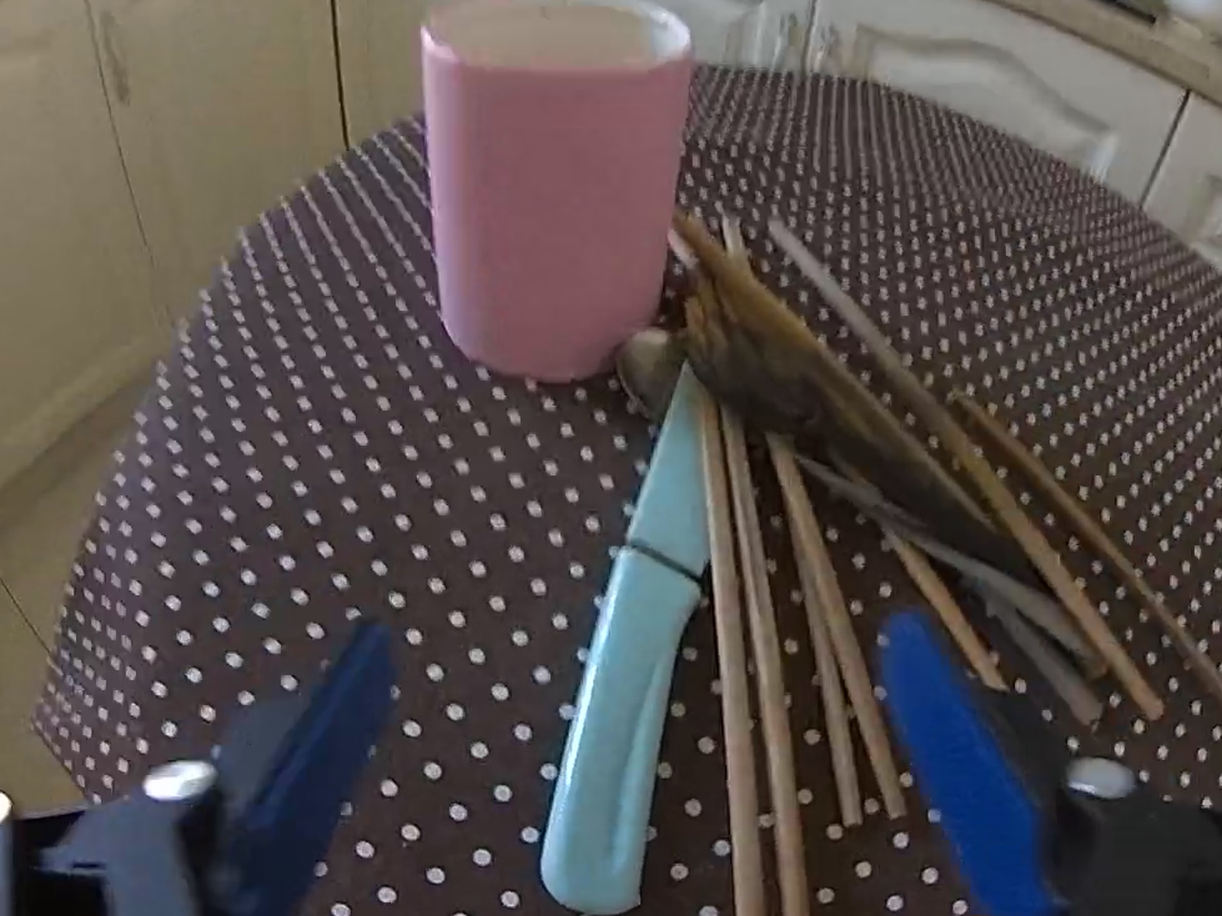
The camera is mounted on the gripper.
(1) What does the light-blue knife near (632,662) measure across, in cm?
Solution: ~2.1 cm
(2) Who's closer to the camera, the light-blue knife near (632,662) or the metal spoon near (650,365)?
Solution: The light-blue knife
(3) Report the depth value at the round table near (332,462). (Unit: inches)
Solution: ~9.0 in
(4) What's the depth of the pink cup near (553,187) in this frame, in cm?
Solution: ~21.3 cm
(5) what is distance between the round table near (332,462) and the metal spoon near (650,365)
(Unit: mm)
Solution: ~108 mm
